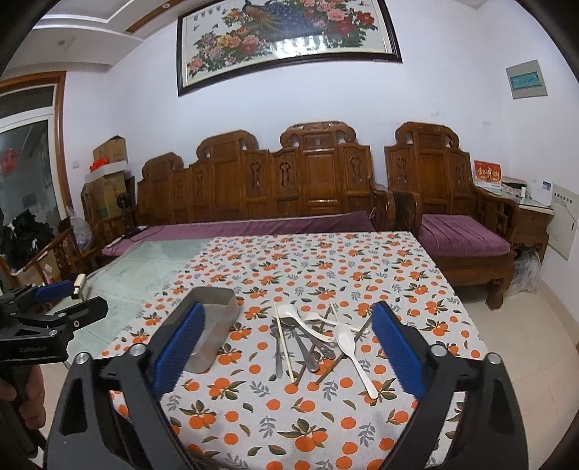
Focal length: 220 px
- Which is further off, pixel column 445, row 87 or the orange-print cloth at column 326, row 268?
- pixel column 445, row 87
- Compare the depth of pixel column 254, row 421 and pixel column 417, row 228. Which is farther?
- pixel column 417, row 228
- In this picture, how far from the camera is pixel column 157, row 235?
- approximately 59.5 inches
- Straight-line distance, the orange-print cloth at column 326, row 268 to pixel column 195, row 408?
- approximately 19.6 inches
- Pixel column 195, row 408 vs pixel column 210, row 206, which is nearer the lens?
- pixel column 195, row 408
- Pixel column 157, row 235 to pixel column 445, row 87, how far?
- approximately 97.9 inches
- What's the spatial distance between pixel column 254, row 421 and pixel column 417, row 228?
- approximately 37.1 inches
